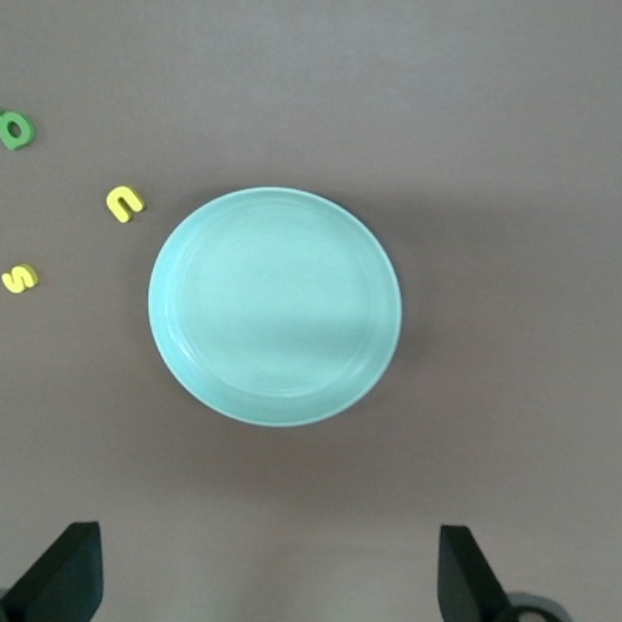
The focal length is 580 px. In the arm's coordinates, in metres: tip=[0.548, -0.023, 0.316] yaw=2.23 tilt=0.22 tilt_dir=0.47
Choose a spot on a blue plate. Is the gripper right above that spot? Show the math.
Blue plate: pixel (275, 306)
Where the gripper would land: (311, 277)
Gap right in the picture ≈ -0.030 m
Gap up in the picture ≈ -0.024 m
Picture right, in the arm's axes = (cos(yaw), sin(yaw)) = (cos(2.23), sin(2.23)) = (-0.612, 0.790)
Picture up, in the arm's axes = (-sin(yaw), cos(yaw)) = (-0.790, -0.612)
Move = gap right * picture right + gap up * picture up = -0.030 * (-0.612, 0.790) + (-0.024) * (-0.790, -0.612) = (0.037, -0.009) m
New position = tip + move = (0.548, -0.023) + (0.037, -0.009) = (0.585, -0.032) m
Distance to move = sqrt(0.037^2 + (-0.009)^2) = 0.038 m
Lined up (within 0.02 m)? 0.038 >= 0.02, so no
